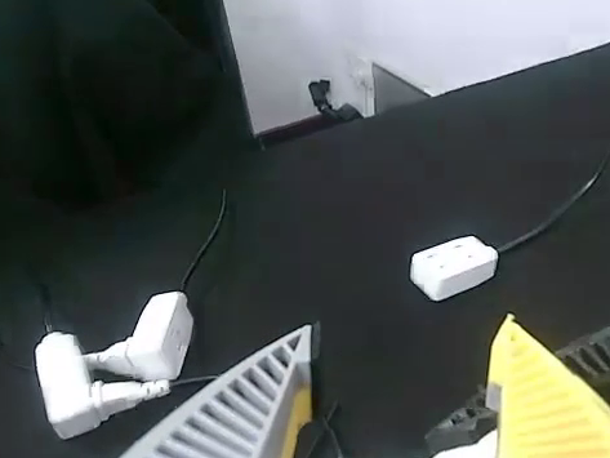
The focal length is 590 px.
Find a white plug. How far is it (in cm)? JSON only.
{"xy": [458, 265], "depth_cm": 35.7}
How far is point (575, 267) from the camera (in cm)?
37.0
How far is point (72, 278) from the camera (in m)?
0.414
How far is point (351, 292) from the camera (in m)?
0.374
